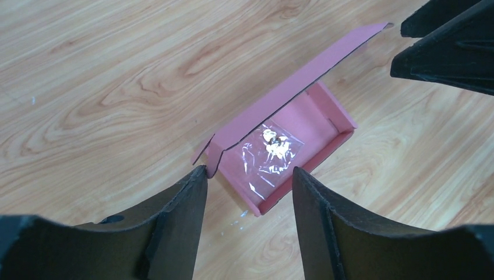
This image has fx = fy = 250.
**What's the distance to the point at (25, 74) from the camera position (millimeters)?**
Approximately 229mm

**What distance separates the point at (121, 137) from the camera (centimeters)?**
Approximately 23.3cm

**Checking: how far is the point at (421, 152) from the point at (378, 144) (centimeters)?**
Approximately 5.3cm

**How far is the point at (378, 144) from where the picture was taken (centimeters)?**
Approximately 27.2cm

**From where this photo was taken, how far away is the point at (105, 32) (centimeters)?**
Approximately 24.7cm

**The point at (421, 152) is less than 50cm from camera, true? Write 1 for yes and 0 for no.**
1

